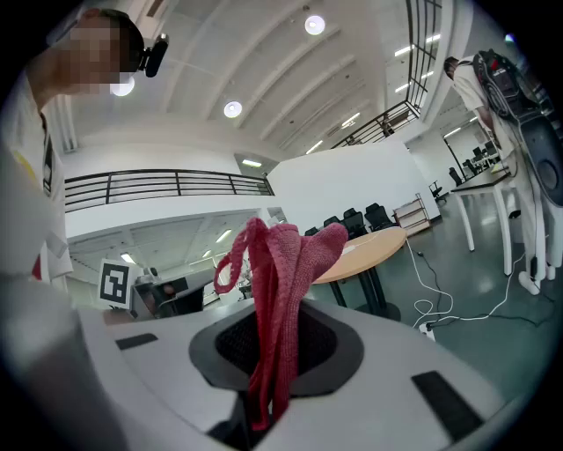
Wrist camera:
depth of pixel column 369, row 252: 2.4 ft.
pixel column 178, row 198 depth (from camera): 7.8 ft.
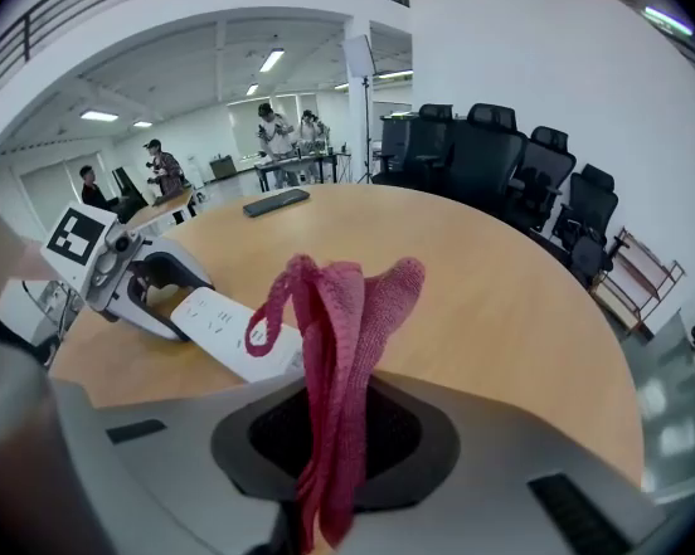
depth of pixel column 458, row 193: 4.5 ft.
pixel column 243, row 111 depth (from camera): 13.2 ft.
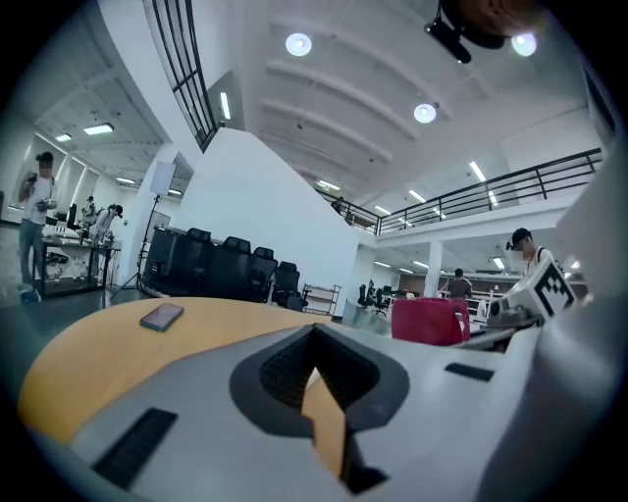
depth of pixel column 296, row 261: 10.4 ft.
pixel column 401, row 178 depth (from camera): 19.0 ft.
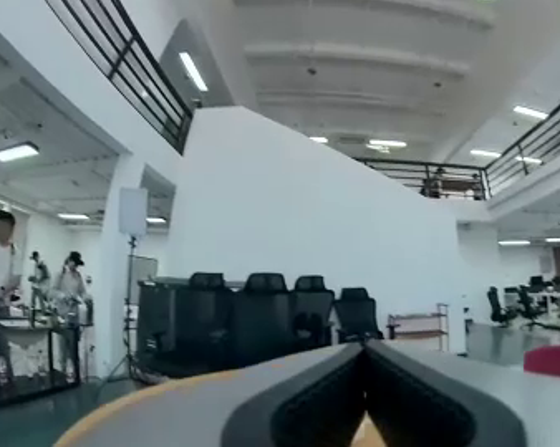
depth of pixel column 383, row 201: 11.0 ft.
pixel column 342, row 9 depth (from camera): 14.6 ft.
